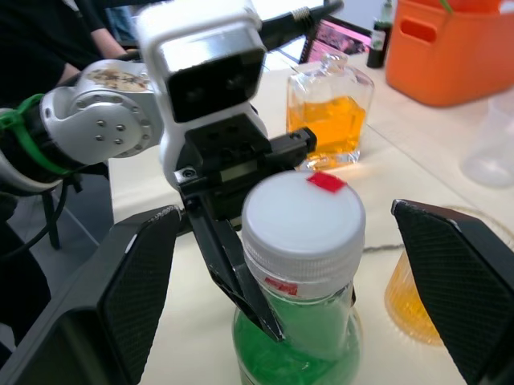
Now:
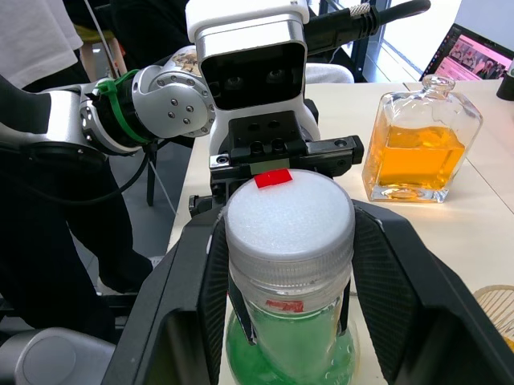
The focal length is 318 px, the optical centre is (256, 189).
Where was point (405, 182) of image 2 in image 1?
[323, 152]
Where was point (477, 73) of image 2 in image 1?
[344, 51]
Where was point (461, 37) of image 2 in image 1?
[322, 21]
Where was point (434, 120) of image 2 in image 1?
[336, 92]
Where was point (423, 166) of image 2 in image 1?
[337, 134]
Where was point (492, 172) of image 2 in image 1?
[385, 129]
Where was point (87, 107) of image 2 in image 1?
out of view
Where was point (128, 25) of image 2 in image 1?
out of view
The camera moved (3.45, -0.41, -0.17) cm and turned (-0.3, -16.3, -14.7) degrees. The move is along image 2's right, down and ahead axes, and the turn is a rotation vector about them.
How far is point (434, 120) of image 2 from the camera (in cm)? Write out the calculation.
Same point in image 1: (336, 92)
Lens distortion: small
With the camera's turn undone = (336, 92) rotated by (0.3, 16.3, 14.7) degrees = (469, 116)
Disparity in x = 469 − 434 = 35 px
Pixels from centre = 469 − 256 = 213 px
Depth = (focal length × move right − pixels from centre × move ahead) ÷ disparity = (318 × 3.45 − 213 × (-0.17)) ÷ 35 = (1097.1 − (-36.21)) ÷ 35 = 1133.31 ÷ 35 = 32.4 cm
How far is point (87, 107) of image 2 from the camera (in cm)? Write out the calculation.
Same point in image 1: out of view, so can't triangulate
Estimated depth ≈ 25.0 cm
